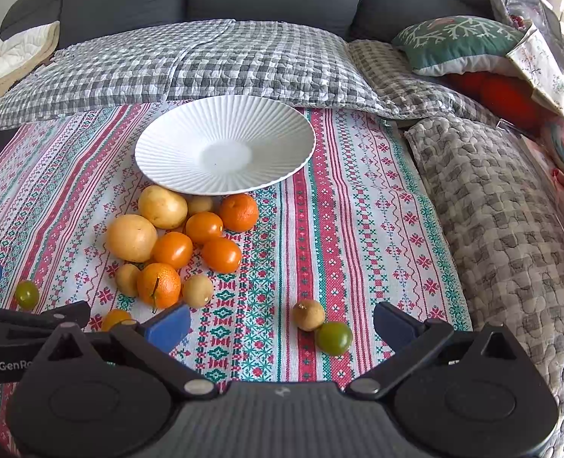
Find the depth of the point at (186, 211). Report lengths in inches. About 10.4 in
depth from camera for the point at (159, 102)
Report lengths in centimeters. About 42.8 cm
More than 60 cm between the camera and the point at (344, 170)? No
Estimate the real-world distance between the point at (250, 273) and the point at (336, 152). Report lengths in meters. About 0.212 m
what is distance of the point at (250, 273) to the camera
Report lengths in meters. About 0.248 m
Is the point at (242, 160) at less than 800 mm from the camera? Yes
